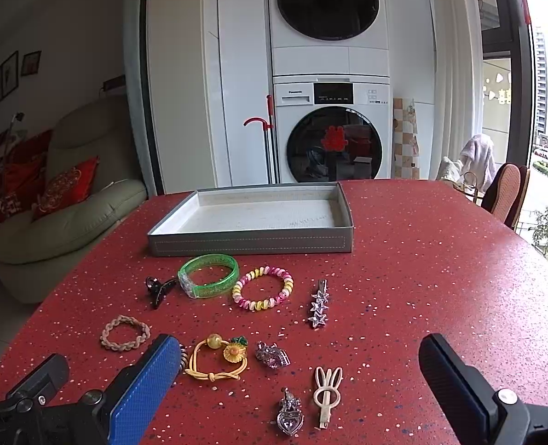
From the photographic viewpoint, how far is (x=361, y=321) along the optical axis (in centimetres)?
23.9

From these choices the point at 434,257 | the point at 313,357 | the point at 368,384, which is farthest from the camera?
the point at 434,257

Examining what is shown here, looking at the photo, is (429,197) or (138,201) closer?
(429,197)

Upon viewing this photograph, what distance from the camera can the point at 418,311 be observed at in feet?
0.781

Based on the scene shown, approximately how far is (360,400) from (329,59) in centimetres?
141.0

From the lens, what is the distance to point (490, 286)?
25.1 cm

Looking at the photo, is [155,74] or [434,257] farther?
[155,74]

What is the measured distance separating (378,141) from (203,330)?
1364 mm

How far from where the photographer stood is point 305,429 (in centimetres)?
14.9

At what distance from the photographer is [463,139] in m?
1.033

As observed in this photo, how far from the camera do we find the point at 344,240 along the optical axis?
34.6 centimetres

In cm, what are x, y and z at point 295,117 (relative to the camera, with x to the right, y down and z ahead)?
(9.9, -52.5, 133.8)

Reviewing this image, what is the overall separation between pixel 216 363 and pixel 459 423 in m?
0.196

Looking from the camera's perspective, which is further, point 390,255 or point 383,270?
point 390,255

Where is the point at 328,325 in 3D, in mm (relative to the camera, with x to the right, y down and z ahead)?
(49, 93, 240)

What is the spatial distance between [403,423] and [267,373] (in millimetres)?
110

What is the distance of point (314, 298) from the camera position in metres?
0.277

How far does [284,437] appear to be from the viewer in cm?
14.5

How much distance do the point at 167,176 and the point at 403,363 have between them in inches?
48.36

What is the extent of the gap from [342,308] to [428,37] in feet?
5.641

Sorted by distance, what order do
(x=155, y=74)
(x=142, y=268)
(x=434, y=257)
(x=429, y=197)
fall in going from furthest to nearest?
(x=155, y=74) → (x=429, y=197) → (x=142, y=268) → (x=434, y=257)

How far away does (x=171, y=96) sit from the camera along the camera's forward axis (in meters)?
1.063

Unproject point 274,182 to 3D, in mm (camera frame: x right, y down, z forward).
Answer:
(1, -185, 1308)
